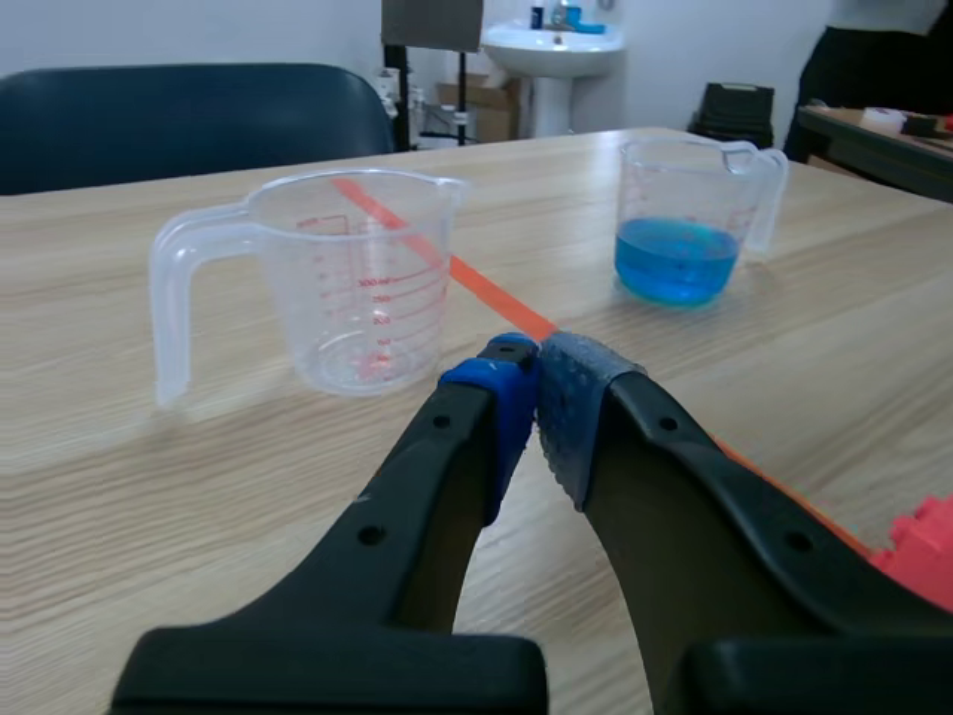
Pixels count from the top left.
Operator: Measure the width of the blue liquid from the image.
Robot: Approximately 72 mm
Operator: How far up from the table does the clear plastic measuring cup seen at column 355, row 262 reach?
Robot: Approximately 88 mm
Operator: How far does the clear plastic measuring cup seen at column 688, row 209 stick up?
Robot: Approximately 86 mm
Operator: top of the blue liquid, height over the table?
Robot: Approximately 50 mm
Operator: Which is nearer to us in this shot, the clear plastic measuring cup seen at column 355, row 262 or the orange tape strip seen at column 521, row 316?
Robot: The clear plastic measuring cup
